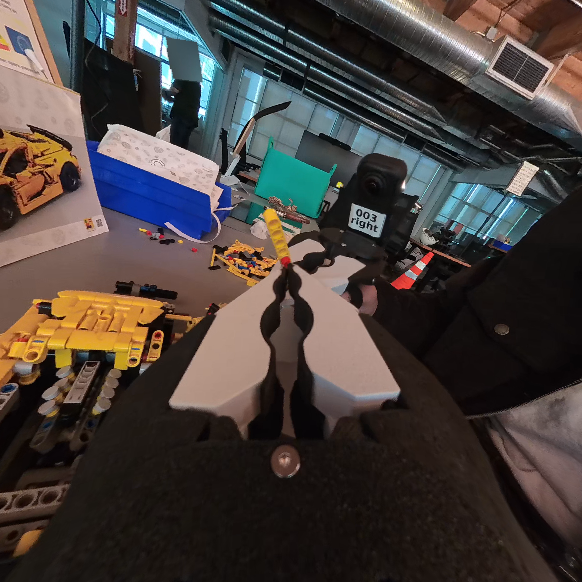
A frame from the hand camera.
Prompt: For this photo, is the blue bin near (x=151, y=195) or point (x=12, y=220) closer to the camera?
Response: point (x=12, y=220)

Prompt: which is nearer, point (x=49, y=494) or point (x=572, y=131)
Response: point (x=49, y=494)

Prompt: Range to point (x=182, y=252)? Answer in centimeters.
Response: 45.6 cm

Prompt: Distance of point (x=108, y=234) from the lens? Answer in centimeters.
Response: 41.4 cm

